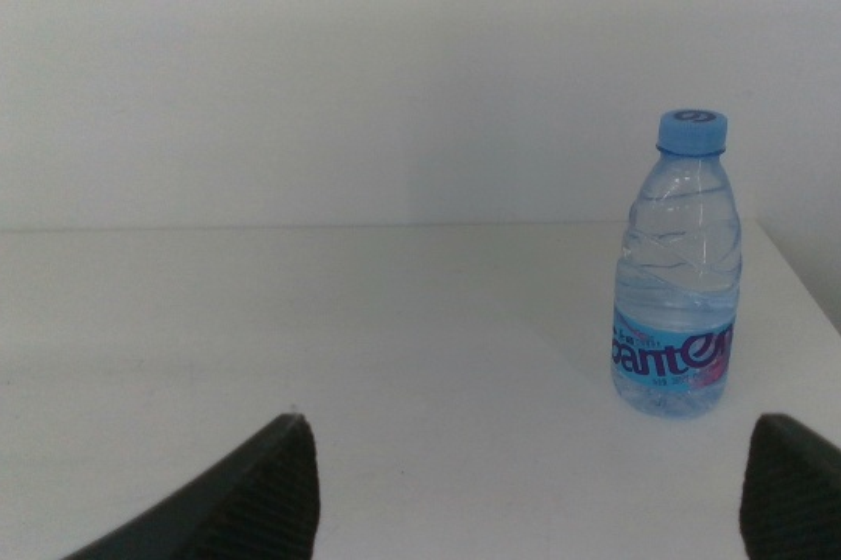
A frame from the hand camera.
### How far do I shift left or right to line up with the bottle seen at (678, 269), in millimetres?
right by 89 millimetres

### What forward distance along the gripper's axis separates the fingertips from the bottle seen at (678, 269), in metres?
approximately 0.244 metres

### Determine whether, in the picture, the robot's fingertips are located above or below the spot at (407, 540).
above

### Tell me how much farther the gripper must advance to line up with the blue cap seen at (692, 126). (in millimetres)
approximately 242 millimetres

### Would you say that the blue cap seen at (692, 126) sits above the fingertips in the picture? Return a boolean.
true

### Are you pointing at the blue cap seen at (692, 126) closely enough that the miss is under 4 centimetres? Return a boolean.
false

